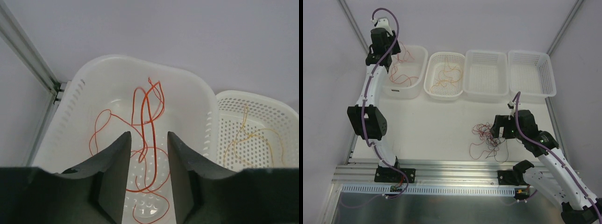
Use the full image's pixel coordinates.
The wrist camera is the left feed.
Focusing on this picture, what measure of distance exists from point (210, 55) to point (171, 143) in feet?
0.972

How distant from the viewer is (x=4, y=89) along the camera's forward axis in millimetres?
366

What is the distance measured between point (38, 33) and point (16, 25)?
1.39 inches

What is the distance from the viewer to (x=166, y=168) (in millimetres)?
446

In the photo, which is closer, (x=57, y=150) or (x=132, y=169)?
(x=57, y=150)

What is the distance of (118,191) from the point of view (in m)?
0.091

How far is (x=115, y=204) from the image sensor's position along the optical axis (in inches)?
3.29

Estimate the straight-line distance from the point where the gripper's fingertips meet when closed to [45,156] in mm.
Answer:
233

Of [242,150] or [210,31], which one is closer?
[210,31]

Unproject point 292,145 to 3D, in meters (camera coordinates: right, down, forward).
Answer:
(0.343, 0.074, 0.437)

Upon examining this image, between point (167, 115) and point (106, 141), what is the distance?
0.176m

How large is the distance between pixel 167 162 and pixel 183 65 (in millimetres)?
232

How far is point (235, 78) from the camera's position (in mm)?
414

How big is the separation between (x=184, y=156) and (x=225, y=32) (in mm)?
289

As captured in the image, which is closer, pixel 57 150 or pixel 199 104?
pixel 57 150

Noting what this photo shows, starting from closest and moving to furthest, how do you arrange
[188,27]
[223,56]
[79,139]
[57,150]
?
1. [188,27]
2. [57,150]
3. [223,56]
4. [79,139]

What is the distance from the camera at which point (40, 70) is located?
451 mm

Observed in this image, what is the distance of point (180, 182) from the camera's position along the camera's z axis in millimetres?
82

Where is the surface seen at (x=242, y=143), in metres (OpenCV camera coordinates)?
(0.245, 0.075, 0.485)

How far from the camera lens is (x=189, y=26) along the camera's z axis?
30.5 cm

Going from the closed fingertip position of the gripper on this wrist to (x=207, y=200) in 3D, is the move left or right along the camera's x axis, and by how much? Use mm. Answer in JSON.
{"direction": "right", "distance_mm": 18}

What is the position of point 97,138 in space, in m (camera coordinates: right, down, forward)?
(-0.134, 0.058, 0.462)

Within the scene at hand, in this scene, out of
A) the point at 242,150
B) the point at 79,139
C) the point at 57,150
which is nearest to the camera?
the point at 57,150

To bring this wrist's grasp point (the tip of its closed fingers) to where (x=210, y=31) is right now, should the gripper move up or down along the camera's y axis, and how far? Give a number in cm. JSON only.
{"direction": "up", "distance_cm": 15.9}

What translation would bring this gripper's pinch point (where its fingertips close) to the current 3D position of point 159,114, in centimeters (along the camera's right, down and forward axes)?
(2.6, -1.8, 34.9)

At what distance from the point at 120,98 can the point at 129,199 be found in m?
0.251

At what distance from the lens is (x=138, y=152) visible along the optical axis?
0.456 m
